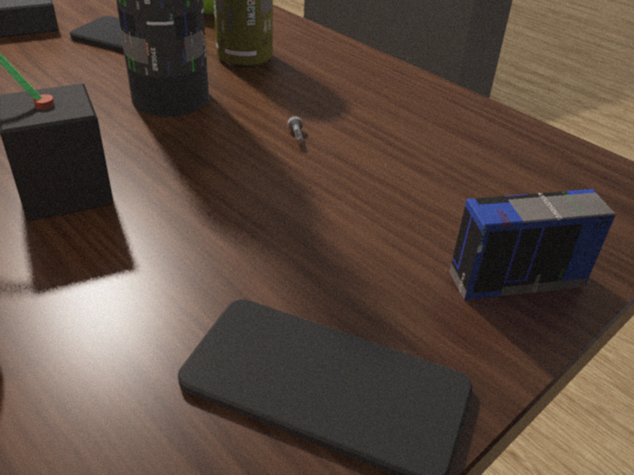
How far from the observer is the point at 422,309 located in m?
0.417

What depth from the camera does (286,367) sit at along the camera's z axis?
36.4cm

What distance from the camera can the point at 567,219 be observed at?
1.297 ft

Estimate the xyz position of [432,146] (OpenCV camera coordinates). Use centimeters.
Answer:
(10.6, -8.4, 58.3)

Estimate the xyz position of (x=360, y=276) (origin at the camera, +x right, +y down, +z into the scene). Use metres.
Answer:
(0.031, 0.027, 0.439)

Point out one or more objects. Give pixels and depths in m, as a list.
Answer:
- box (528,242): 0.402 m
- bolt (295,127): 0.577 m
- phone (330,389): 0.353 m

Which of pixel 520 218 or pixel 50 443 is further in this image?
pixel 520 218

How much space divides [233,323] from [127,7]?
0.316 m

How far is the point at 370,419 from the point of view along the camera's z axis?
1.111 ft

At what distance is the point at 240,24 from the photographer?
2.164 feet

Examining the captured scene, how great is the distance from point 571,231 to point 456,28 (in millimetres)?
1904

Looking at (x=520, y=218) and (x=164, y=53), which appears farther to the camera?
(x=164, y=53)

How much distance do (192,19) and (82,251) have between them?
0.239m

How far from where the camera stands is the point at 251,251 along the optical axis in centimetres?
45.5

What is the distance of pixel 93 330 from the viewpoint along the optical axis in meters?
0.390

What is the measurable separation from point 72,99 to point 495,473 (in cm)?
123.9

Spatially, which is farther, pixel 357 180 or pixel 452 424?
pixel 357 180

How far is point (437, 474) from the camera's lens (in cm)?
31.6
